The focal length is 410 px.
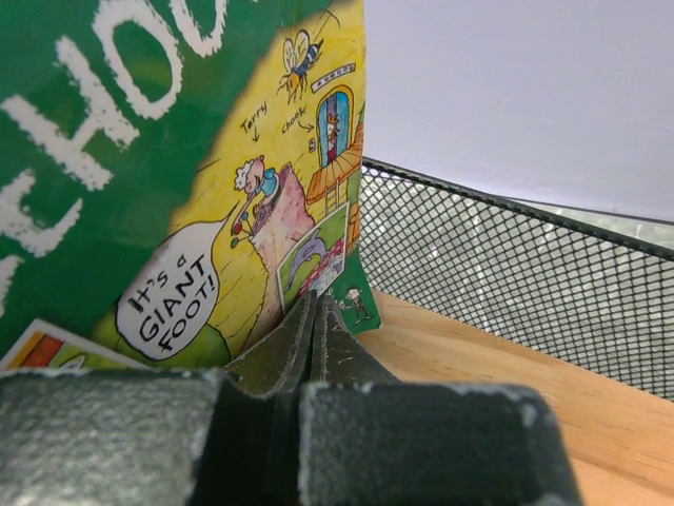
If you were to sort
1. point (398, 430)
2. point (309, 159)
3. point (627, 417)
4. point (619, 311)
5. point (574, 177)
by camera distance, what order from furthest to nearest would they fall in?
1. point (574, 177)
2. point (619, 311)
3. point (627, 417)
4. point (309, 159)
5. point (398, 430)

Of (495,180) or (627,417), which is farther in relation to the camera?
(495,180)

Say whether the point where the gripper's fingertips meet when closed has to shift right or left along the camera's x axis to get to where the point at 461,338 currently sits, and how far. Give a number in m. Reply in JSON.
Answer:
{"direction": "right", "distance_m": 0.066}

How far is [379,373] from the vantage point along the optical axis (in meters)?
0.081

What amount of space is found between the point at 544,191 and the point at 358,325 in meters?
0.365

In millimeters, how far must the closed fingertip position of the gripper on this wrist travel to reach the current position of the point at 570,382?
122

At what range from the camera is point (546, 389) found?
181 mm

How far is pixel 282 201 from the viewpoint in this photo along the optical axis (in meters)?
0.117

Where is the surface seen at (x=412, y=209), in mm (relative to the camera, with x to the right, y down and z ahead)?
(85, -51, 455)

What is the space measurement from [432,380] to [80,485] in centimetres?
17.4

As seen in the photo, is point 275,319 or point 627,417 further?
point 627,417

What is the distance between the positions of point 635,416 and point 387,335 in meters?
0.110

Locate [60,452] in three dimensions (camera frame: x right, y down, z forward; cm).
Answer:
(-2.0, 1.5, 3.0)

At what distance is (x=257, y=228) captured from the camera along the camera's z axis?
0.364 ft

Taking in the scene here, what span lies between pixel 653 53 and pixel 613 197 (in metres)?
0.167

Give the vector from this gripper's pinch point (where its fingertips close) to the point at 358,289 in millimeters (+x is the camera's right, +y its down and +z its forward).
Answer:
(16, -3, 30)

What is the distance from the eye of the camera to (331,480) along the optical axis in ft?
0.095

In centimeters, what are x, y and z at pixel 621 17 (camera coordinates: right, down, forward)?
(20.9, -17.4, 29.8)

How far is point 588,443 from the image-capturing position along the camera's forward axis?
0.168m

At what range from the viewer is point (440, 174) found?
0.479 m

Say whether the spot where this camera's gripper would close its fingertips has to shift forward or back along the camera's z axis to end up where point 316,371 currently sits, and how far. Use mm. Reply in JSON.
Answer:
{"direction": "back", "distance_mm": 68}

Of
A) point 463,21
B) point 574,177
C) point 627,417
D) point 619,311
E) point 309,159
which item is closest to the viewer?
point 309,159

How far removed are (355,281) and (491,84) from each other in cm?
28.8

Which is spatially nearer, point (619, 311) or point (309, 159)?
point (309, 159)

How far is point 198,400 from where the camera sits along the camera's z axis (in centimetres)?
3.3

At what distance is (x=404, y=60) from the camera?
0.376m
